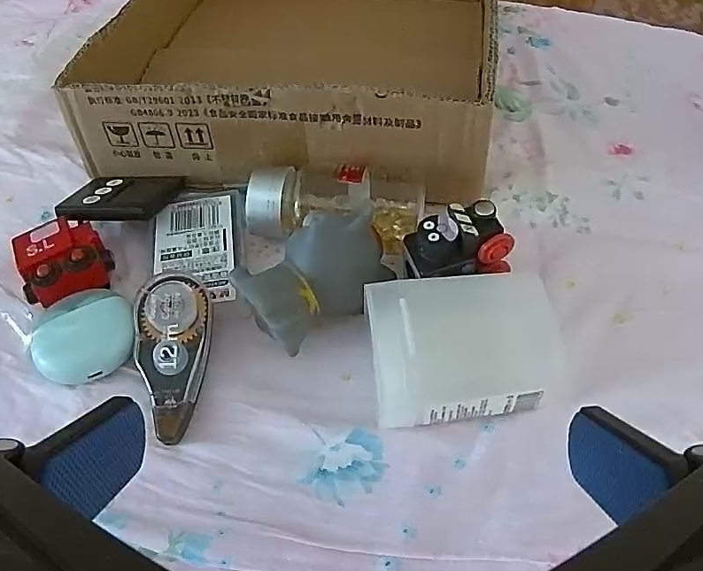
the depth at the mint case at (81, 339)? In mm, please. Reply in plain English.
That's 310 millimeters.
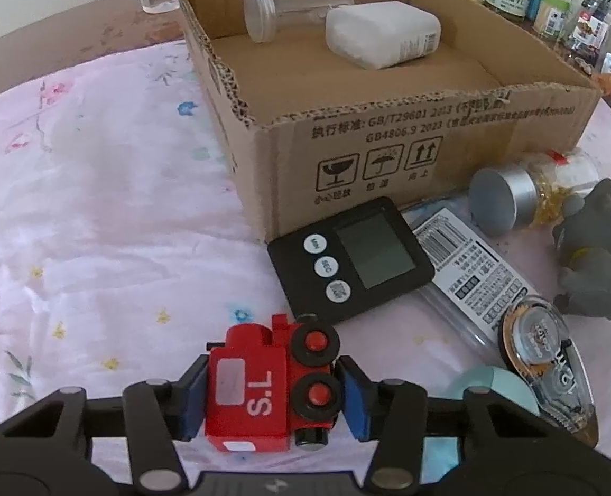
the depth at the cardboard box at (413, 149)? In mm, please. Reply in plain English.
That's 181 millimeters.
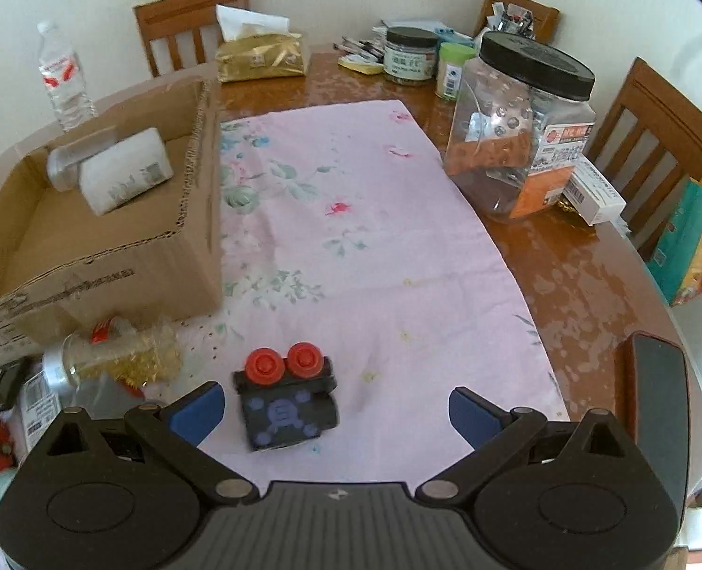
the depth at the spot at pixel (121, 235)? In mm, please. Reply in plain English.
That's 241 millimeters.
